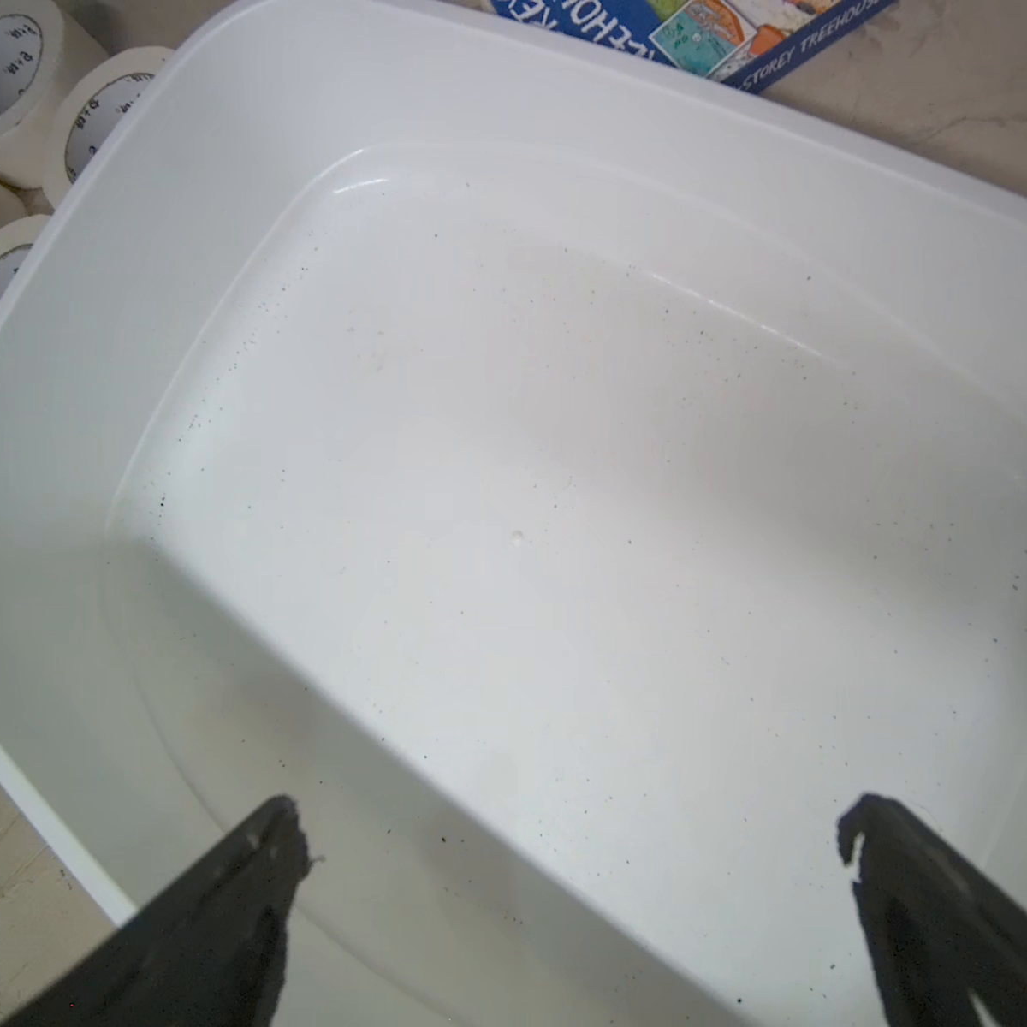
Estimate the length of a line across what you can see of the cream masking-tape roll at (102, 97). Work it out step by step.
Real size ≈ 9.7 cm
Edge pixels: (42, 178), (139, 48)
Apparent size = √((139 - 42)² + (178 - 48)²) = 162 px
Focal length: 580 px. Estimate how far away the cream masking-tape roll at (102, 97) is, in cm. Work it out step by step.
Distance from the camera = focal length · real size / apparent size = 580 · 9.7 / 162 = 34.7 cm
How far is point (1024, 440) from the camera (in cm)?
24.3
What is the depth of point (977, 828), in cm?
22.3
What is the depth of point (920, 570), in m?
0.24
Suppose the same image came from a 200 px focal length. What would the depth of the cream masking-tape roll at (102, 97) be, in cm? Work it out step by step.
Distance from the camera = focal length · real size / apparent size = 200 · 9.7 / 162 = 12.0 cm
